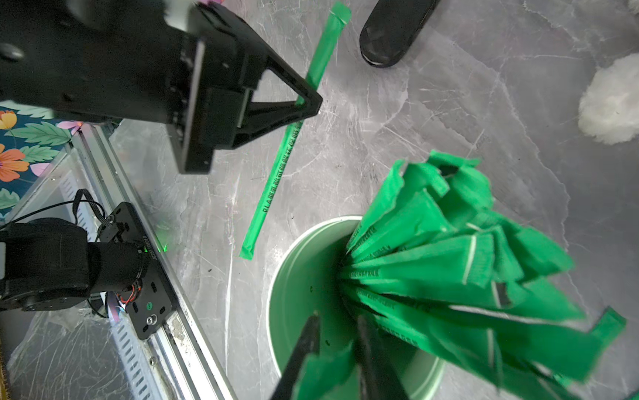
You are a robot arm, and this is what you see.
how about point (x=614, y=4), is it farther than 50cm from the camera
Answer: no
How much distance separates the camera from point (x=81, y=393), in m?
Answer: 0.400m
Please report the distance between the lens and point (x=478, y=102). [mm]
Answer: 272mm
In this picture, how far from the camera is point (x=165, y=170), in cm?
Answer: 42.6cm
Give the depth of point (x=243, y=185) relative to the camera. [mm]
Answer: 366mm
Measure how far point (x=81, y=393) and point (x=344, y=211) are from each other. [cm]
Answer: 46.8cm
